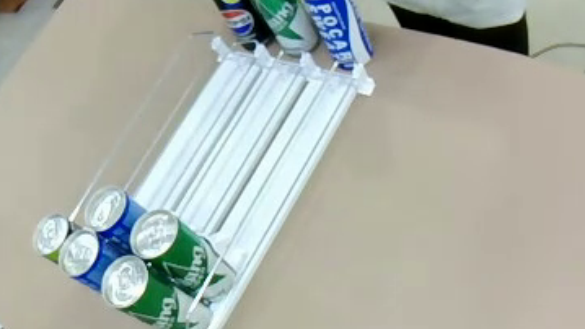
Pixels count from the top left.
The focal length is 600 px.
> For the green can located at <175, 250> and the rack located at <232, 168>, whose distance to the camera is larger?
I think the rack.
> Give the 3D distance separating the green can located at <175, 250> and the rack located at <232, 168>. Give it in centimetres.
My estimate is 20.6 centimetres.
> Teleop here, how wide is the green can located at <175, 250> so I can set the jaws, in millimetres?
roughly 49 millimetres
